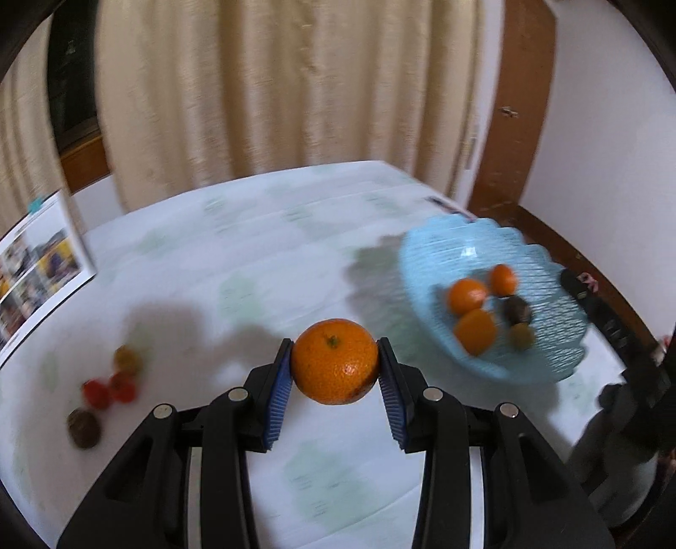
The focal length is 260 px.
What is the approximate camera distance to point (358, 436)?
0.523 feet

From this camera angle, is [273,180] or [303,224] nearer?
[303,224]

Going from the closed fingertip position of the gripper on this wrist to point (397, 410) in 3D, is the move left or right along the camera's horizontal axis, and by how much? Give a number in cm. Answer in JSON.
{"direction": "right", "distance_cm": 2.1}

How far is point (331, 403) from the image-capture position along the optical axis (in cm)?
10.2

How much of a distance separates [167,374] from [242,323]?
86 millimetres

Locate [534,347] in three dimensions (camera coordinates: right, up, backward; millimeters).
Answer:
(202, -70, -201)

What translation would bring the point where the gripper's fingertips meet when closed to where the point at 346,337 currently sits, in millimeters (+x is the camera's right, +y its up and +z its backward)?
(5, 11, 24)

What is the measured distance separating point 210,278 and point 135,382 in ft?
0.462

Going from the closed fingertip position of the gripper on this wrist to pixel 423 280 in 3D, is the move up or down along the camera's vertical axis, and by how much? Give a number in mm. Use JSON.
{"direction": "up", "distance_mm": 34}

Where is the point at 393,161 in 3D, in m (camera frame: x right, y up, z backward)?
(0.202, 0.406, -0.821)

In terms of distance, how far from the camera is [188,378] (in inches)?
7.12

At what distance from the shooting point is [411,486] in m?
0.130

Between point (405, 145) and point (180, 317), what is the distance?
825mm

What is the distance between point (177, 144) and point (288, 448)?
60.6 cm

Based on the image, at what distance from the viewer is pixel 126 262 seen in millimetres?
277

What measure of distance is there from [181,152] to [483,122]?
1.379m

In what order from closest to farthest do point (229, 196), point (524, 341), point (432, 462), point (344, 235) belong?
point (432, 462) → point (524, 341) → point (344, 235) → point (229, 196)

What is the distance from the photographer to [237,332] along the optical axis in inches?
8.59

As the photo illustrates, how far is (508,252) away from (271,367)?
305 mm

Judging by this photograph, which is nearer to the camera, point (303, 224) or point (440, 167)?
point (303, 224)

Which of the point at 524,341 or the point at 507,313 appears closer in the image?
the point at 524,341

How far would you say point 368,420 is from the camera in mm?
169

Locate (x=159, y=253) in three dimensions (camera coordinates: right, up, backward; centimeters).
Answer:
(-23.7, 3.5, -29.2)

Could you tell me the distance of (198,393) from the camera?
0.173 metres

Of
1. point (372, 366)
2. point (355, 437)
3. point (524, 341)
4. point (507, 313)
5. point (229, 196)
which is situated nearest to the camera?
point (372, 366)

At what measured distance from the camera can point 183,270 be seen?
0.890 ft

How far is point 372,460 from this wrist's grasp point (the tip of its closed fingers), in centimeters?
9.5
